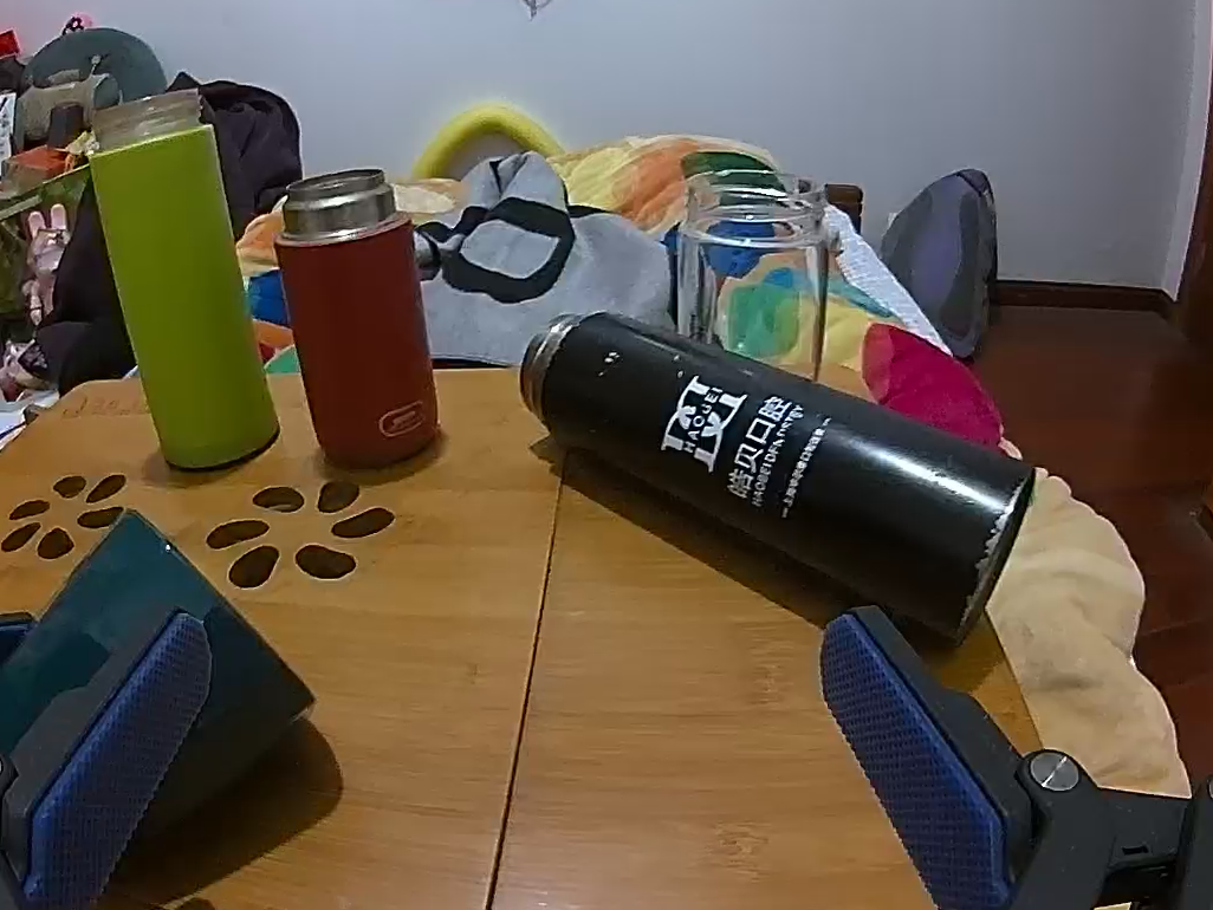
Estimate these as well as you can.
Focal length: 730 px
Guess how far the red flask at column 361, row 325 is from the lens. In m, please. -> I'd say 0.302 m.
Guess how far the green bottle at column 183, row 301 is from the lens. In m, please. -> I'd say 0.311 m.
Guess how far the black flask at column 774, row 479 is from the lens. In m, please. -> I'd say 0.223 m.
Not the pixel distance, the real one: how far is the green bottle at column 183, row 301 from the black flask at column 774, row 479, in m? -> Roughly 0.261 m.
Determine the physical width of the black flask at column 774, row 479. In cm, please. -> Probably around 5.8 cm.
